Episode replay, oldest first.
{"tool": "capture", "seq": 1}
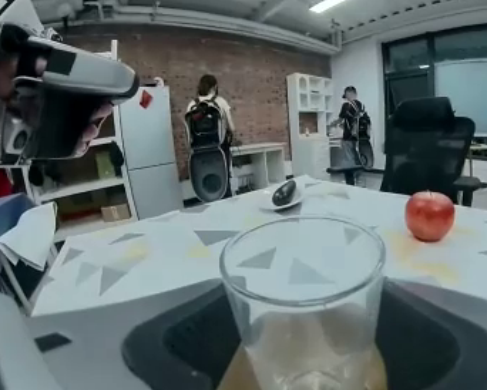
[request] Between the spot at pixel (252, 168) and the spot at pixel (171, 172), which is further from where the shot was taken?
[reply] The spot at pixel (252, 168).
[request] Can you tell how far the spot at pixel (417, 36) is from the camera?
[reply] Roughly 2.33 metres.
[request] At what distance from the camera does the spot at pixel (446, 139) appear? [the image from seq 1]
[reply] Roughly 0.73 metres.
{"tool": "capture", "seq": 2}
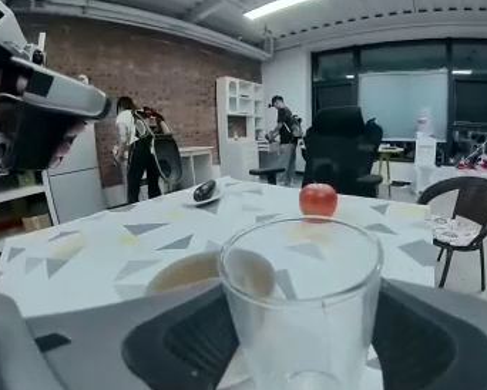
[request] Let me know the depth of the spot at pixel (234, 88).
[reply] Roughly 3.71 metres.
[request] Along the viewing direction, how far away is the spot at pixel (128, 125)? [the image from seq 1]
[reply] Roughly 2.18 metres.
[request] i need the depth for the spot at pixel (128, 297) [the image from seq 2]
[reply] Roughly 0.26 metres.
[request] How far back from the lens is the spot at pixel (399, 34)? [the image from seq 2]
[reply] Roughly 2.35 metres.
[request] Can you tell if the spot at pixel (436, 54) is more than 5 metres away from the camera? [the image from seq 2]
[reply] No.
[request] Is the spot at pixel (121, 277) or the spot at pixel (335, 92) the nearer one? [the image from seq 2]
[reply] The spot at pixel (121, 277).
